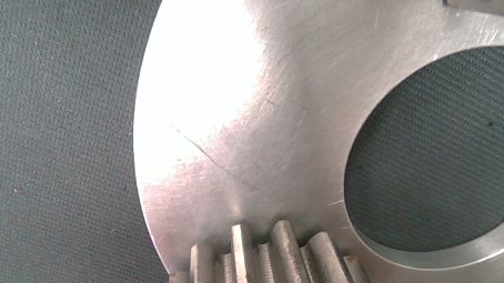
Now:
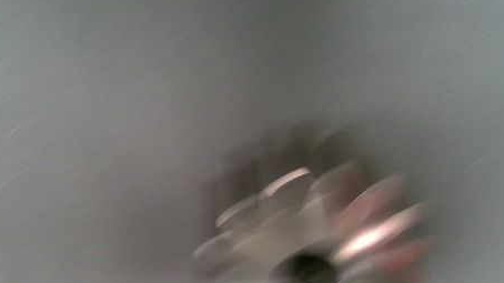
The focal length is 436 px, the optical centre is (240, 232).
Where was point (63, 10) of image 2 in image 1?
out of view
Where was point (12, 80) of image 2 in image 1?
out of view
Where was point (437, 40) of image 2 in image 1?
[52, 281]
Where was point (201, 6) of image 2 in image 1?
out of view
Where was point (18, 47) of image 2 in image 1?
out of view
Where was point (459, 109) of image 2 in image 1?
out of view
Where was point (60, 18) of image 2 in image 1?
out of view
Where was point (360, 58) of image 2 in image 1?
out of view
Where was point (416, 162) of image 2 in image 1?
out of view
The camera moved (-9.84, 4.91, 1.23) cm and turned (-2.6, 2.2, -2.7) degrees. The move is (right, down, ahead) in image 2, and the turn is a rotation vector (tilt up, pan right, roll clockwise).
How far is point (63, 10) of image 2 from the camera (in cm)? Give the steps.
Match in image 1: out of view, so can't triangulate
Estimated depth ~ 9.1 cm
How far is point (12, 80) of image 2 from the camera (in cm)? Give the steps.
Match in image 1: out of view, so can't triangulate
Estimated depth ~ 9.8 cm
